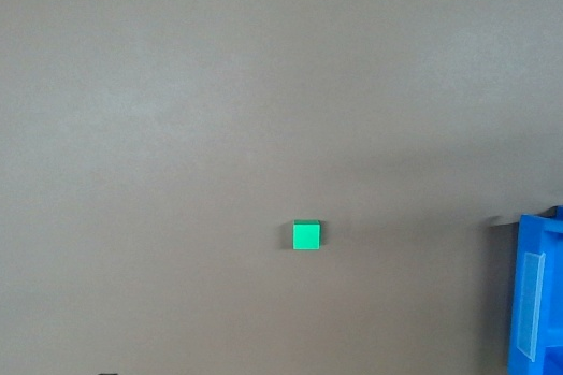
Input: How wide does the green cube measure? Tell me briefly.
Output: 0.041 metres wide.
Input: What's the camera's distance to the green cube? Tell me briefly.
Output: 0.571 metres or so.
